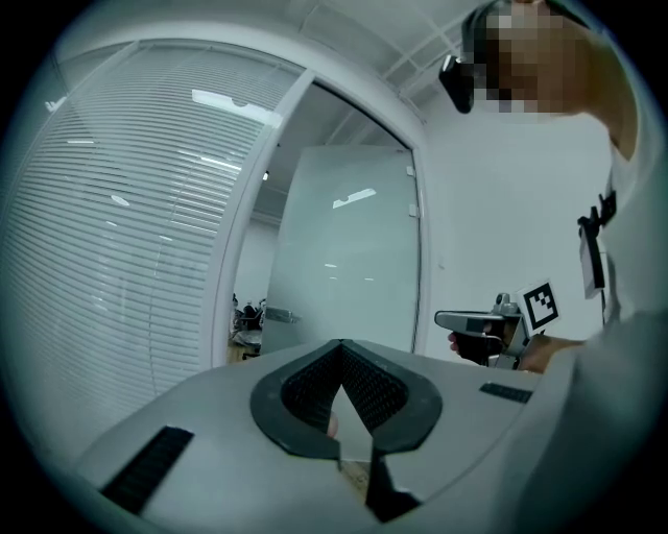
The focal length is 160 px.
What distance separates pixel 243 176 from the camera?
0.358 m

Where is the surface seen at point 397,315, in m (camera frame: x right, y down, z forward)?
(0.296, 0.240, 0.708)

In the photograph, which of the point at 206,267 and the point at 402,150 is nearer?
the point at 206,267

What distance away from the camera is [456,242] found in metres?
0.871

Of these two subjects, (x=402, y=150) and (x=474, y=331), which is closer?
(x=474, y=331)

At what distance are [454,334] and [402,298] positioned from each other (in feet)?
1.762

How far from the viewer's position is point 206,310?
0.967 ft

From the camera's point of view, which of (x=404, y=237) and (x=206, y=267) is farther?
(x=404, y=237)

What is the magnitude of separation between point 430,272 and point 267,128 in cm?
100.1

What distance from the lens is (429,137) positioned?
114.6cm

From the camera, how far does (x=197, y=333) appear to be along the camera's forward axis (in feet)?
0.919

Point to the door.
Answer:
(346, 249)

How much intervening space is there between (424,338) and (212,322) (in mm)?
954

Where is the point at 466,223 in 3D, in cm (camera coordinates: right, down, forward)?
(84.8, -27.4, 83.5)

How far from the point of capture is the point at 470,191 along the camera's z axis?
2.698 feet

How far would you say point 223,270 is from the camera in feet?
1.059

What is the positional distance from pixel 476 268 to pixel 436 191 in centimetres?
64.7

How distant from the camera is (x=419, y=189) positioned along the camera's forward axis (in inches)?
36.39
